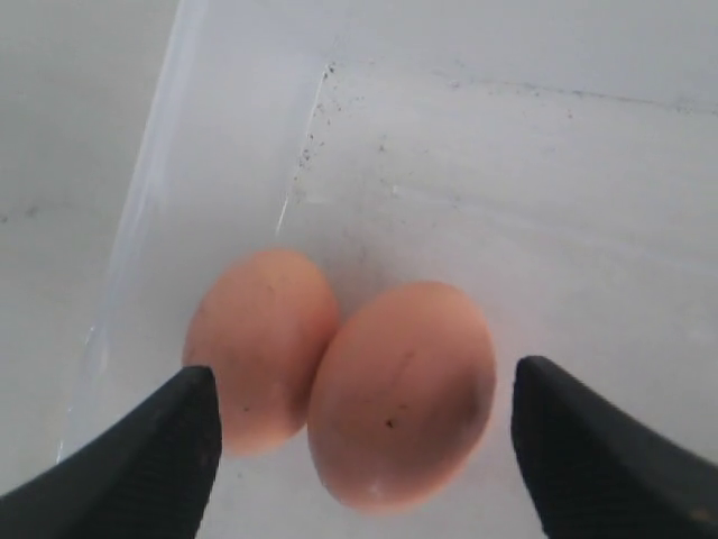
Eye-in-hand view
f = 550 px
Operator: What's the vertical misalignment between the gripper heading and the brown egg at x=263, y=328, seen in the wrist cam? Report lengths in mm. Digits only. Count up as positive.
Robot: 6
Operator: From the tips of the fingers, how far forward along the approach axis is the brown egg at x=263, y=328? Report lengths in mm. Digits only.
Robot: 23
Operator: Horizontal alignment with the brown egg at x=263, y=328 requires moving which way, left or right?
Robot: left
